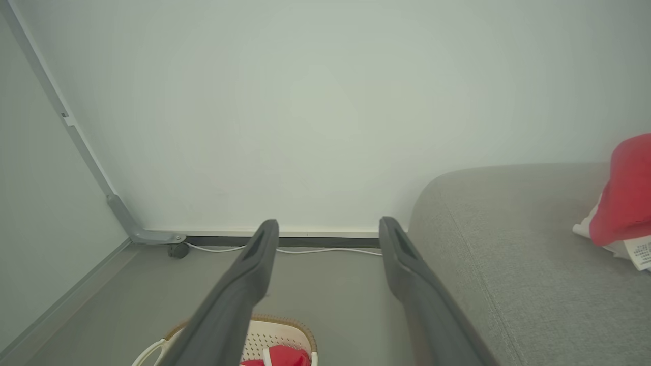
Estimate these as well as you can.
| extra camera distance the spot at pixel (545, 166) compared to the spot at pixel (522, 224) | 13 cm |
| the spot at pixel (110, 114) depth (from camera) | 71 cm |
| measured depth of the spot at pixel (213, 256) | 89 cm |
